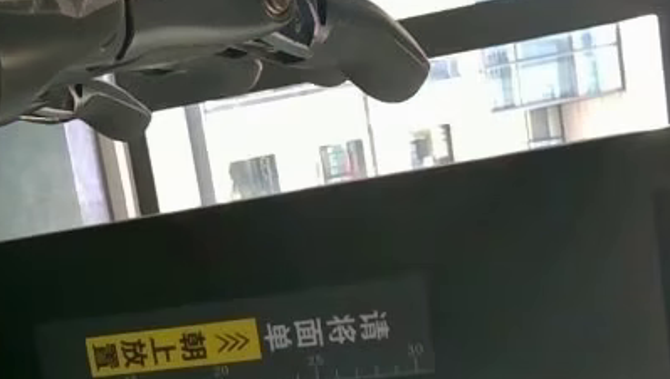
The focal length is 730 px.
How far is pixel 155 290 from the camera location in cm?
36.8

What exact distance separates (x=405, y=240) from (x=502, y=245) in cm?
4.5

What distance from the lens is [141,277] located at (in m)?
0.37

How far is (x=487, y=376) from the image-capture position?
1.173 feet

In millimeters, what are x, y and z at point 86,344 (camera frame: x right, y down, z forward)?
(-135, 84, 373)

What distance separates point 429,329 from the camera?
0.36 m

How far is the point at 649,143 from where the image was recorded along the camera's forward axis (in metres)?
0.34

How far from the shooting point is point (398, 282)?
0.36m

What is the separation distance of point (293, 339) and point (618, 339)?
15.4 centimetres

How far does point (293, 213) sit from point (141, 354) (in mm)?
112

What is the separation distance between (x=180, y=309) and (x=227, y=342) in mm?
30

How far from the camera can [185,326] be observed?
0.37m

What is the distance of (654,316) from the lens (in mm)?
350

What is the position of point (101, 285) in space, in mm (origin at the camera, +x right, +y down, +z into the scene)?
(-124, 51, 371)

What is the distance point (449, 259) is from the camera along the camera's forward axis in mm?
355

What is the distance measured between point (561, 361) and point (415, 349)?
68 millimetres

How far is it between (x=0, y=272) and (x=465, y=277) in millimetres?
245

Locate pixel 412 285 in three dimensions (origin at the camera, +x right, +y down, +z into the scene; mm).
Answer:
(37, 48, 358)
